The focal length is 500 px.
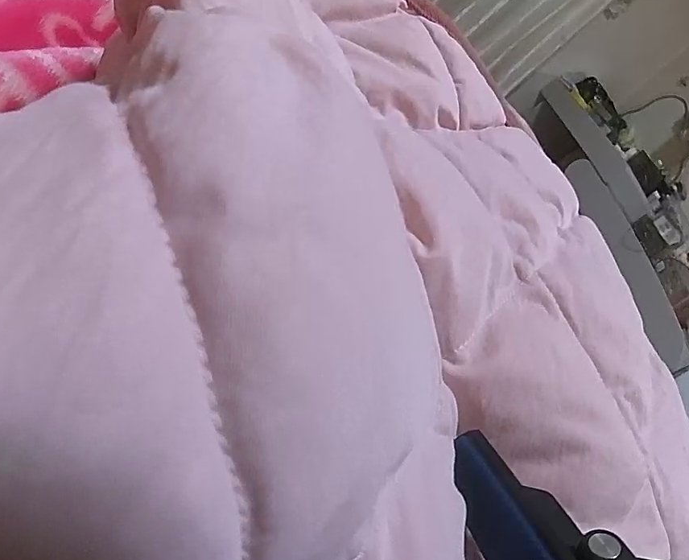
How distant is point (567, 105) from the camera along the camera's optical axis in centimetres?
244.2

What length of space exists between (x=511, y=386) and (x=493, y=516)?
41mm

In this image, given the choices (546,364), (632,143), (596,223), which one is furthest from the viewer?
(632,143)

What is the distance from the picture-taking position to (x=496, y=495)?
3.48 inches

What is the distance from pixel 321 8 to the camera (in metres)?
0.188

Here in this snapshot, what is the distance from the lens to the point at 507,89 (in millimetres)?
2568

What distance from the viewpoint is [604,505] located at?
11.7 cm

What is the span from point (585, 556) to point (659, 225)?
7.975ft

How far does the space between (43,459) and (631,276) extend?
6.607ft

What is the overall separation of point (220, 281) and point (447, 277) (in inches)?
2.98

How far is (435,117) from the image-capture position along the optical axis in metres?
0.194

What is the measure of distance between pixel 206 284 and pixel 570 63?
305.7cm

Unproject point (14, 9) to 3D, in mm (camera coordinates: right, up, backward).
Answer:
(-147, 134, -171)

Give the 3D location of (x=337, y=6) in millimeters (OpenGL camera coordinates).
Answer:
(2, 118, -192)

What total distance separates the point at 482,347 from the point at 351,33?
138 mm

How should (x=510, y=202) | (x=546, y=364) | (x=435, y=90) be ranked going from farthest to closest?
(x=435, y=90) > (x=510, y=202) > (x=546, y=364)

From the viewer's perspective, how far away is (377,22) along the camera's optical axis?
199mm

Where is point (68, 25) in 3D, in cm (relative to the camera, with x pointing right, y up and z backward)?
(-12.9, 13.0, -19.5)

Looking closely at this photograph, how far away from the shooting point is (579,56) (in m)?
2.450

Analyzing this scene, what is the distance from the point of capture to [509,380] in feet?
0.400

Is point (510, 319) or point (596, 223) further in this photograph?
point (596, 223)

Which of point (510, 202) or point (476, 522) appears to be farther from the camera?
point (510, 202)
